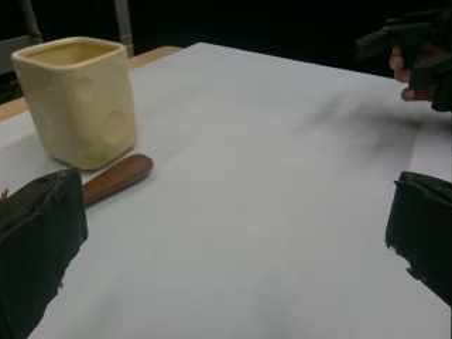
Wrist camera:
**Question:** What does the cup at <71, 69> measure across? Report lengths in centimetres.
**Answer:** Around 9.9 cm across.

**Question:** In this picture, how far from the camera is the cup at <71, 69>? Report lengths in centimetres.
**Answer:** The cup at <71, 69> sits about 24.6 cm away.

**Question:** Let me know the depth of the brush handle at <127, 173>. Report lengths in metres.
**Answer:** About 0.287 m from the camera.

